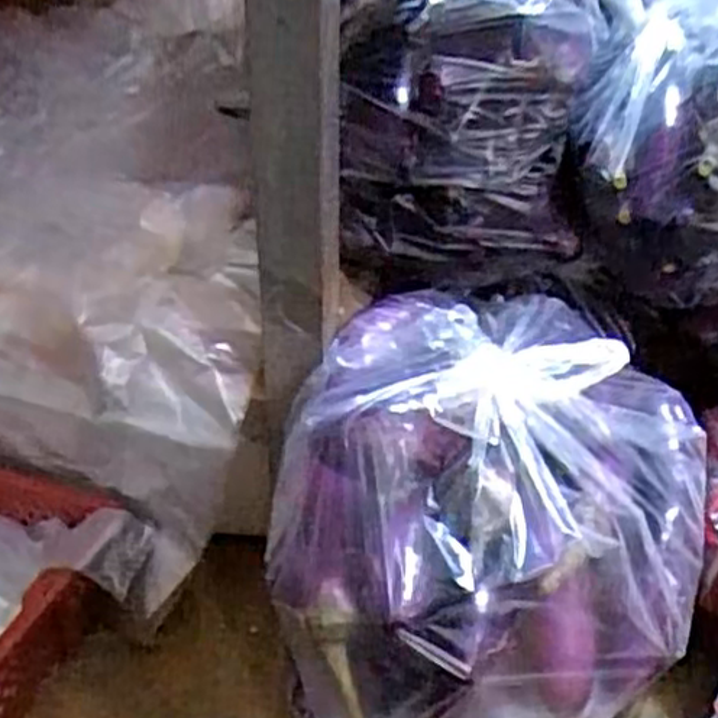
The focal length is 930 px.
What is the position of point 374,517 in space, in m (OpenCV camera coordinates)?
(0.010, 0.103, 0.606)

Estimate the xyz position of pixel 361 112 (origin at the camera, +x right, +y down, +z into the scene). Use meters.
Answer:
(0.002, -0.198, 0.762)

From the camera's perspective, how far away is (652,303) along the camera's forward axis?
0.85 m

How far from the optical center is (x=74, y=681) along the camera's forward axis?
798mm

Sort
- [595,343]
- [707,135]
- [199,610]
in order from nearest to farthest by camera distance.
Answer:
[595,343], [707,135], [199,610]

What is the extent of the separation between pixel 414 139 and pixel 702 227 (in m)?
0.25

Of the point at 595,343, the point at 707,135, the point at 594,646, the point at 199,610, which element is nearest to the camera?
the point at 594,646

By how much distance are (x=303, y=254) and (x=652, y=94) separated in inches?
12.99

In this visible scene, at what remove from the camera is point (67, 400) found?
765 millimetres

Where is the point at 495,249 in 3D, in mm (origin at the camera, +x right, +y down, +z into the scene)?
(124, -98, 840)

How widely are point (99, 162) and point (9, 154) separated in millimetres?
94

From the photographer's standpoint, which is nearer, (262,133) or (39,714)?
(39,714)

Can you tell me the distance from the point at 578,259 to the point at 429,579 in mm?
386

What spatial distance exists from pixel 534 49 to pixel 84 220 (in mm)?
419

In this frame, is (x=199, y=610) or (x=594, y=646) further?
(x=199, y=610)

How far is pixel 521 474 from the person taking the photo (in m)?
0.60

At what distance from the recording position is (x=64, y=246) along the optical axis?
2.879ft

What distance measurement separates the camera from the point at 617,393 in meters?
0.71

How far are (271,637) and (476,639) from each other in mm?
374

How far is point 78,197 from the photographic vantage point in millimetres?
850

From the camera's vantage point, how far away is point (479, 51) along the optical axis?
2.423 feet

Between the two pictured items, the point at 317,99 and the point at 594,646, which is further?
the point at 317,99

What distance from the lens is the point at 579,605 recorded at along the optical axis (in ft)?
1.88
